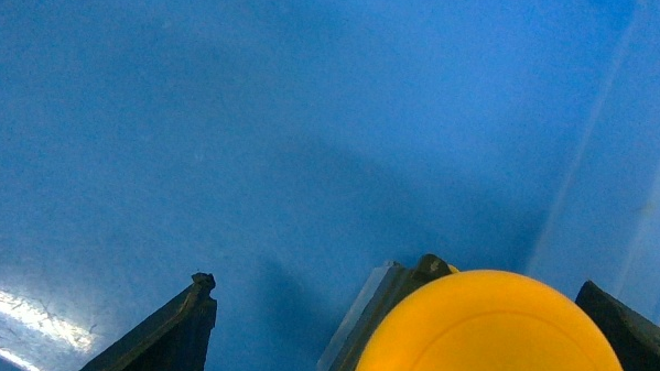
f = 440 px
the yellow cap at column 490, row 363 side relative to gripper (left/right)	right
